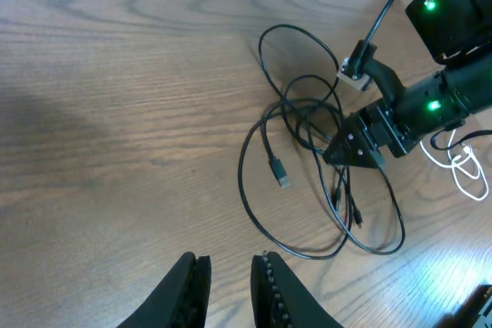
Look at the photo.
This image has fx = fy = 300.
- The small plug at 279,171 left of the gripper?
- No.
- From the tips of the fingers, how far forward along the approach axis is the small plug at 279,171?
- Approx. 30.5 centimetres.
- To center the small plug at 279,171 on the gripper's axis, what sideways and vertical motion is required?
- 6.7 centimetres right and 12.4 centimetres down.
